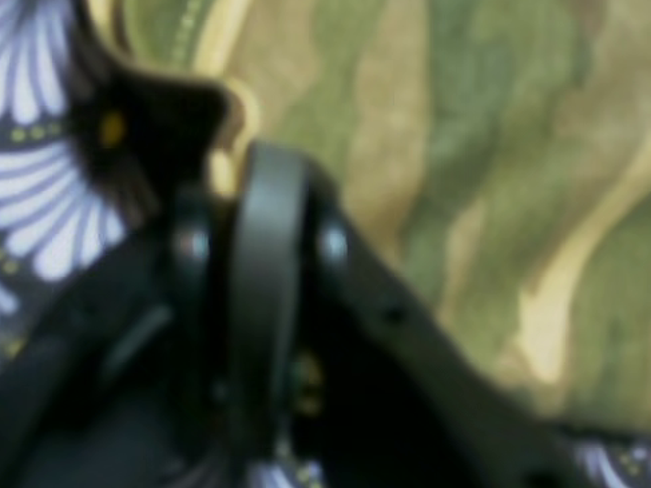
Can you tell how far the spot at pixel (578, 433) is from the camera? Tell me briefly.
Estimated at 13.0 cm.
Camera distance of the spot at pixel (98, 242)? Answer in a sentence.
It's about 11.1 cm away.
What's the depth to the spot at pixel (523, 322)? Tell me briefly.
Roughly 12.5 cm from the viewpoint.
